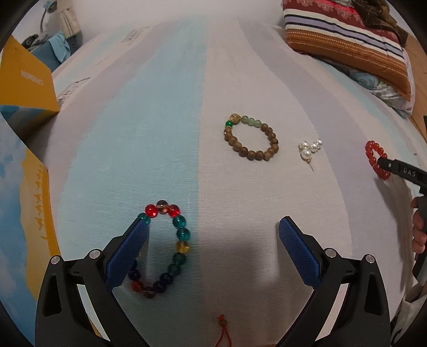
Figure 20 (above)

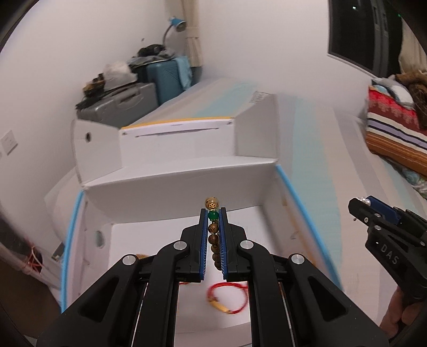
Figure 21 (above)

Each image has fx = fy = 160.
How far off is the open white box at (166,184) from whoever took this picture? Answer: 248 millimetres
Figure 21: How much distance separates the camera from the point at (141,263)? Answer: 63 millimetres
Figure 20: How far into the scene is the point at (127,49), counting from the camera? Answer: 426 millimetres
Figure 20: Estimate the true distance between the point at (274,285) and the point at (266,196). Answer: 74 millimetres
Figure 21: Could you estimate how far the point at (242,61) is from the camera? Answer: 1003 millimetres
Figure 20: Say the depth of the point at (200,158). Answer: 148 millimetres
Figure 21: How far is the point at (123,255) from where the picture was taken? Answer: 250 millimetres
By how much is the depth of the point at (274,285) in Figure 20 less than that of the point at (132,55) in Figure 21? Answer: 716 millimetres
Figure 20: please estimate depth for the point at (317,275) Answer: 54 millimetres
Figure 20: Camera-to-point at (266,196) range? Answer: 132 millimetres
